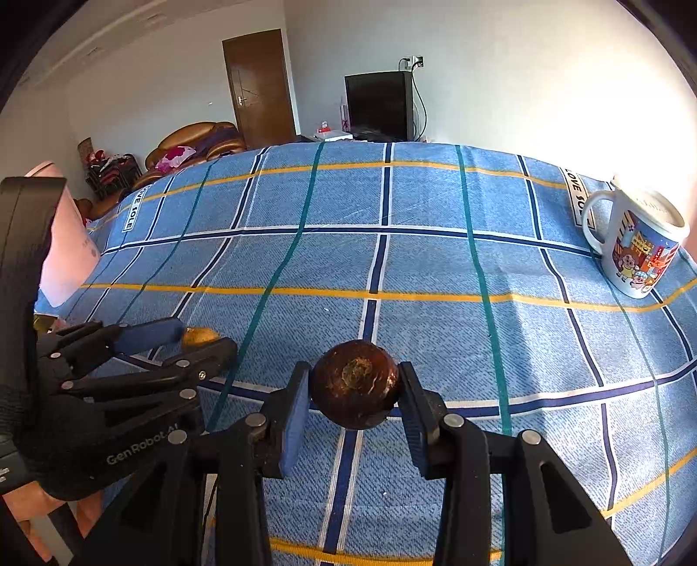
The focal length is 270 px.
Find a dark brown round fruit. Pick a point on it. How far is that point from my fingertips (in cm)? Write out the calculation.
Where the fingertips would meet: pixel (353, 373), depth ~ 12.9 cm
Dark brown round fruit: pixel (355, 389), depth ~ 10.1 cm
Ahead = object depth - fingertip depth = 10.1 - 12.9 = -2.8 cm
Right of the fingertips ~ 0.0 cm
Down from the fingertips ~ -0.1 cm
Total distance = sqrt(ahead**2 + right**2 + down**2) = sqrt((-2.8)**2 + 0.0**2 + (-0.1)**2) = 2.8 cm
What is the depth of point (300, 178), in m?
0.261
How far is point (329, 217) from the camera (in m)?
0.243
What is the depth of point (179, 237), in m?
0.266
